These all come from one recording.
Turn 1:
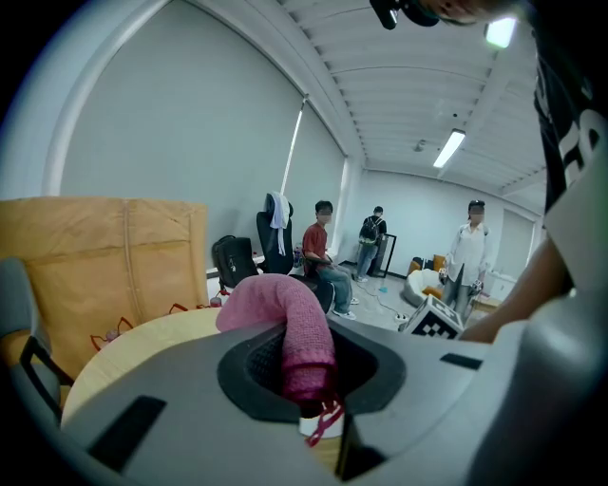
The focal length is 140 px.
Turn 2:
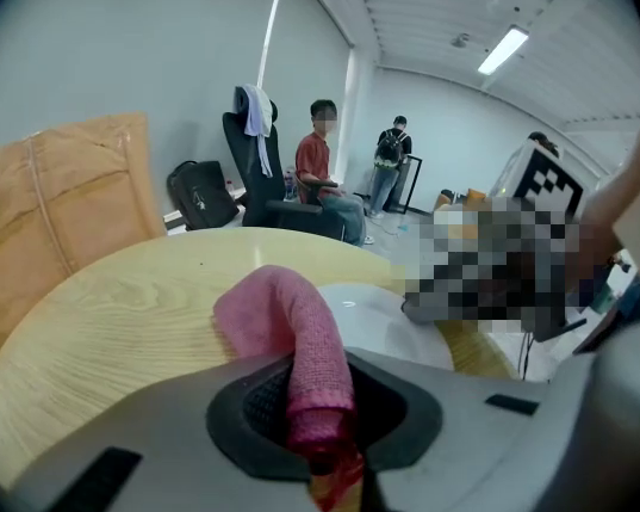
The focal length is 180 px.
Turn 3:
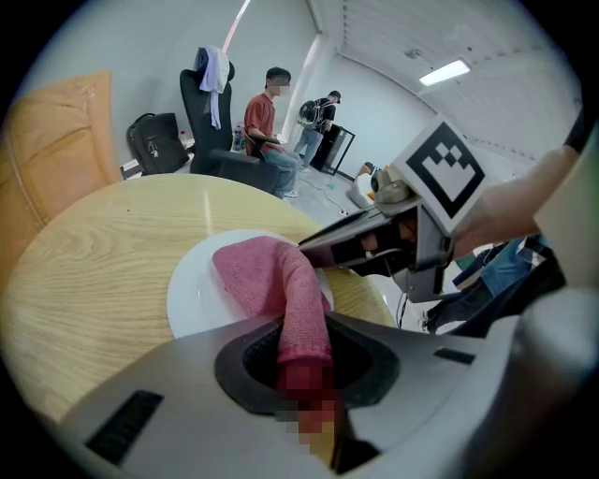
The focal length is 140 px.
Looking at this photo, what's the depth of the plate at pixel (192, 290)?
Approximately 0.10 meters.
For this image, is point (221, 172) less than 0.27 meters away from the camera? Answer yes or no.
No.
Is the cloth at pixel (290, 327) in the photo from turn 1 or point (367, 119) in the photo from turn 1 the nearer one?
The cloth at pixel (290, 327) in the photo from turn 1.
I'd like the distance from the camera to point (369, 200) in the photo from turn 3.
Approximately 2.13 meters.
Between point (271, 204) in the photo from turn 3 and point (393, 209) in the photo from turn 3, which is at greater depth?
Point (271, 204) in the photo from turn 3.
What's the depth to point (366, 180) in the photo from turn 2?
Approximately 3.34 meters.
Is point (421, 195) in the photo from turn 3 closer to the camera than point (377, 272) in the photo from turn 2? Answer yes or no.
Yes.
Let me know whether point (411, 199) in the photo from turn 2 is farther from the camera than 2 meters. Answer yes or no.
Yes.
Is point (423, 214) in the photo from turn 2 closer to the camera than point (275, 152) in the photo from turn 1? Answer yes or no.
No.
